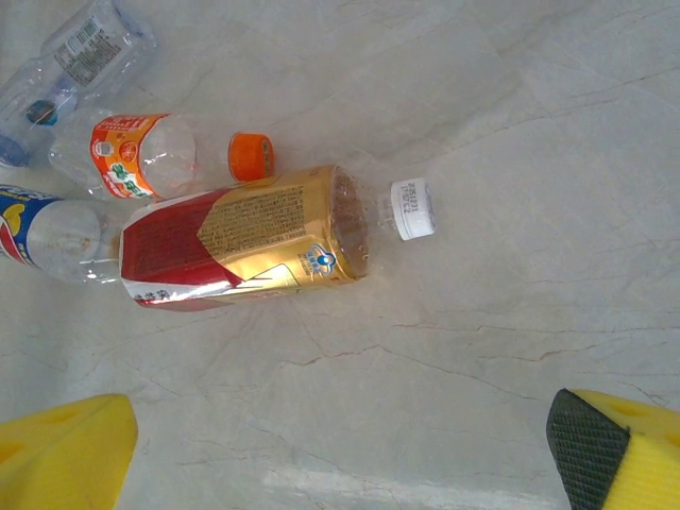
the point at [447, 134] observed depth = 24.6 cm
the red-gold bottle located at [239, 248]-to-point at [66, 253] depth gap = 6.7 cm
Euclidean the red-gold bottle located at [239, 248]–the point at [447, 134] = 13.8 cm
